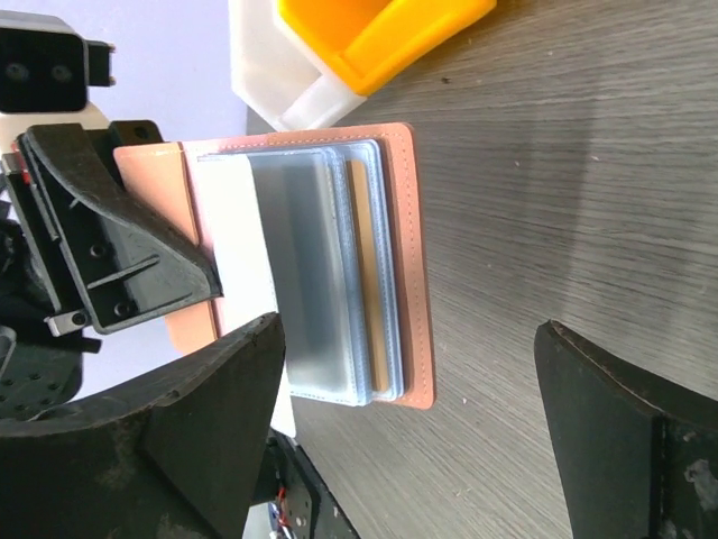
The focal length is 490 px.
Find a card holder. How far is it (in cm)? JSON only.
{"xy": [298, 176], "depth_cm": 15.8}
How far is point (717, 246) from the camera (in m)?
0.157
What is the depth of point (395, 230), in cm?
16.2
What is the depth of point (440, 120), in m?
0.281
